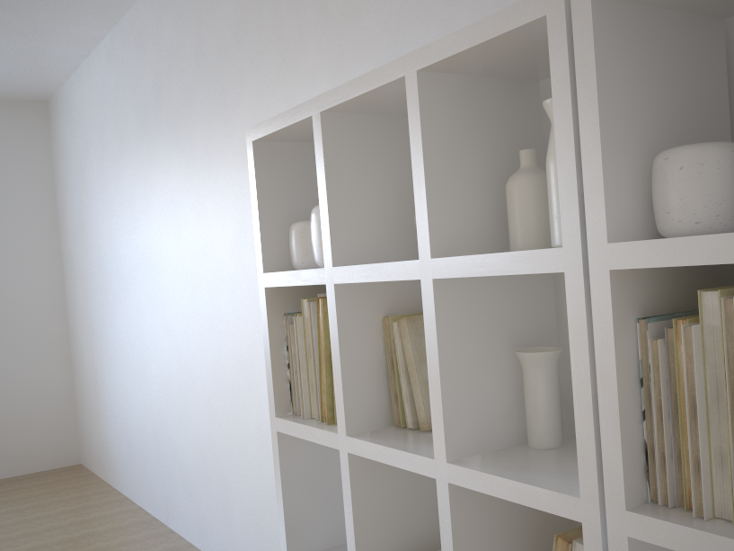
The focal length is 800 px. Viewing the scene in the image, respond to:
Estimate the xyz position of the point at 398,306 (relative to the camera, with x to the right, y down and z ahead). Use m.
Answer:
(0.08, 0.08, 2.00)

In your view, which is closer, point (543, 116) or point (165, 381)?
point (543, 116)

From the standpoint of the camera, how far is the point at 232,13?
316 centimetres

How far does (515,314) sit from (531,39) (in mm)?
573

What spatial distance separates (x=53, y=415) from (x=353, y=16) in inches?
188

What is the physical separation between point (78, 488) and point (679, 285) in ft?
16.6

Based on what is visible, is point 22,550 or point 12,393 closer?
point 22,550

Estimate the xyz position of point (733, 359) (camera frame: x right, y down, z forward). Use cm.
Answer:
(51, 12, 109)

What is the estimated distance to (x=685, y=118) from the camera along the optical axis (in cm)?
130

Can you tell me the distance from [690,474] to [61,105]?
555 centimetres

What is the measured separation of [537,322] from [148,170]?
117 inches

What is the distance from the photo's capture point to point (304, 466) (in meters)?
2.29

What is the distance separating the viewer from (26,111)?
6.13 meters

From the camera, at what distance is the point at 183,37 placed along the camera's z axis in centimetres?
363

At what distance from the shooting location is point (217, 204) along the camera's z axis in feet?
11.3

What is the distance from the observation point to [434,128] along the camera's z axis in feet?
5.21

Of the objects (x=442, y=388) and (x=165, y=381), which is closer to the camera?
(x=442, y=388)

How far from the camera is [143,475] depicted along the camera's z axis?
4759 mm

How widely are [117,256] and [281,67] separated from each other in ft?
8.00

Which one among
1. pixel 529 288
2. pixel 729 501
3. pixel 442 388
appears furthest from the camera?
pixel 529 288

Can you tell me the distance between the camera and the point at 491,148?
5.46 feet

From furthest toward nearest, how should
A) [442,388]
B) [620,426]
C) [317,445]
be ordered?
[317,445] > [442,388] > [620,426]

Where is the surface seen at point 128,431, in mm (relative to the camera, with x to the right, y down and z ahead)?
(-1471, 968, 4959)
